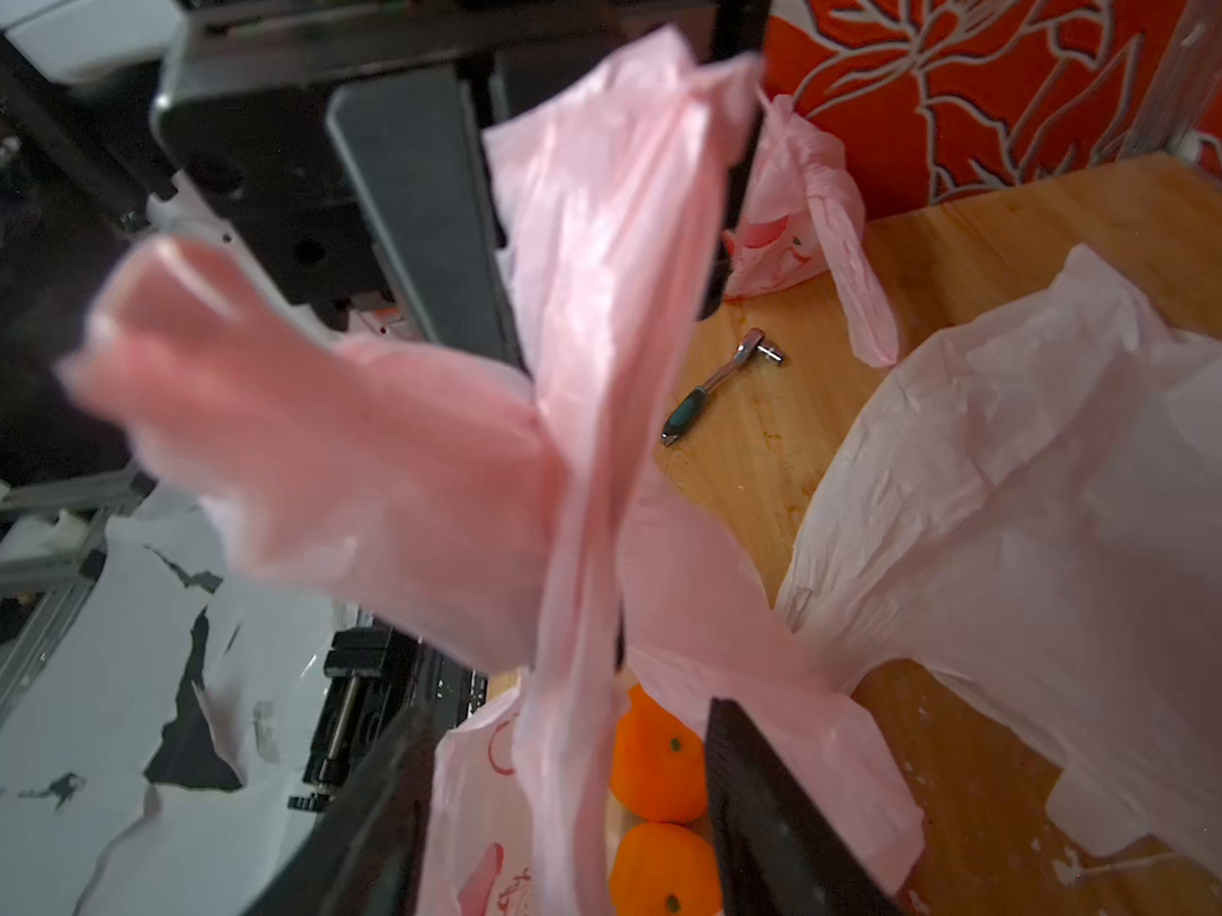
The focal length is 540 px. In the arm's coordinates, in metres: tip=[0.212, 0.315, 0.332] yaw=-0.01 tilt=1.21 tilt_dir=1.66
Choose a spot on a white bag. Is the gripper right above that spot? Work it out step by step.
White bag: pixel (1110, 539)
Where the gripper would land: (701, 882)
Gap right in the image ≈ 0.295 m
Gap up in the image ≈ 0.166 m
Image right, in the arm's axes = (cos(yaw), sin(yaw)) = (cos(-0.01), sin(-0.01)) = (1.000, -0.010)
Image up, in the arm's axes = (-sin(yaw), cos(yaw)) = (0.010, 1.000)
Move = gap right × image right + gap up × image up = 0.295 × (1.000, -0.010) + 0.166 × (0.010, 1.000) = (0.297, 0.163) m
Goal = tip + move = (0.212, 0.315) + (0.297, 0.163) = (0.509, 0.478) m
Distance to move = √(0.297² + 0.163²) = 0.339 m
Lined up (within 0.02 m)? 0.339 ≥ 0.02, so no
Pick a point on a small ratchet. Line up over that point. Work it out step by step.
Small ratchet: pixel (687, 413)
Where the gripper would land: (701, 882)
Gap right in the image ≈ 0.037 m, ignoring height (the point only appears left of the landing spot because of the viewpoint)
Gap up in the image ≈ 0.330 m
Image right, in the arm's axes = (cos(yaw), sin(yaw)) = (cos(-0.01), sin(-0.01)) = (1.000, -0.010)
Image up, in the arm's axes = (-sin(yaw), cos(yaw)) = (0.010, 1.000)
Move = gap right × image right + gap up × image up = 0.037 × (1.000, -0.010) + 0.330 × (0.010, 1.000) = (0.040, 0.330) m
Goal = tip + move = (0.212, 0.315) + (0.040, 0.330) = (0.252, 0.645) m
Distance to move = √(0.040² + 0.330²) = 0.332 m
Lined up to begin with (within 0.02 m)? 0.332 ≥ 0.02, so no
